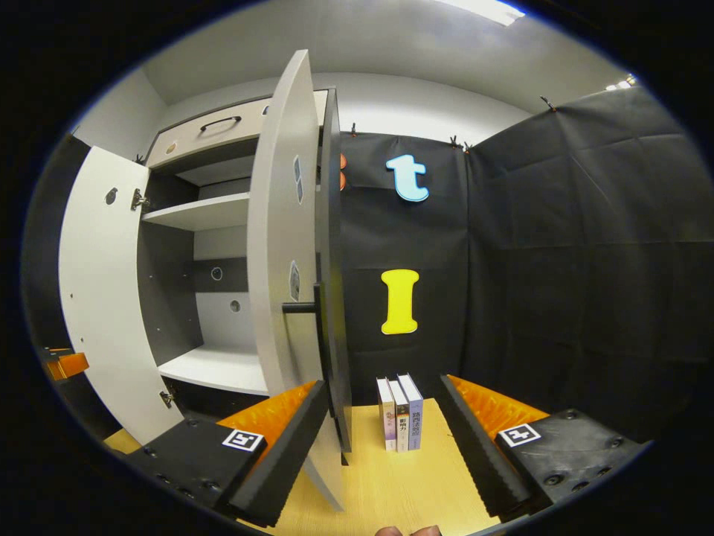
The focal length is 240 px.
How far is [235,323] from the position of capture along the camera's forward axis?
0.698 meters

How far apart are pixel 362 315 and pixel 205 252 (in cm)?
66.7

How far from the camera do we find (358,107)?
110.5cm

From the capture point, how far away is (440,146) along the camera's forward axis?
1.050 m

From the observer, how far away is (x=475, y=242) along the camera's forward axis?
0.967 metres

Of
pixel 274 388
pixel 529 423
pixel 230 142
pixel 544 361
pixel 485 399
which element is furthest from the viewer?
pixel 544 361

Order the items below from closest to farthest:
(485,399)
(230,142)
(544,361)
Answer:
(485,399), (230,142), (544,361)

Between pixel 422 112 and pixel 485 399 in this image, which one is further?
pixel 422 112

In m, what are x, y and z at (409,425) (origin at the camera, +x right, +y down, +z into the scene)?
(0.124, 0.456, 0.474)

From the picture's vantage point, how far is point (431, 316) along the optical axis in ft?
3.195

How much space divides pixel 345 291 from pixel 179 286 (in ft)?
2.082

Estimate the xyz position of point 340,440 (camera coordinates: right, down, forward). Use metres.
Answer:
(-0.051, 0.457, 0.422)

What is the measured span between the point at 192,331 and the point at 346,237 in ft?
2.358

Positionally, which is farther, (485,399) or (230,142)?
(230,142)

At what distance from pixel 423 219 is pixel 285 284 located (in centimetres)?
90.3

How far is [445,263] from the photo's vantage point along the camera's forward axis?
982mm

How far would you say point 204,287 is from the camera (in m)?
0.692

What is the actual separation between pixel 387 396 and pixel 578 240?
31.57 inches

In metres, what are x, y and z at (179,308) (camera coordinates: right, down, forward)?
(-0.557, 0.136, 0.583)

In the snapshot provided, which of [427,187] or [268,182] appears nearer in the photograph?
[268,182]

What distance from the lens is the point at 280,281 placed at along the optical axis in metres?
0.185

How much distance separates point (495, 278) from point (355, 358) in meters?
0.708

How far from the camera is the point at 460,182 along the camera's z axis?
1017 millimetres
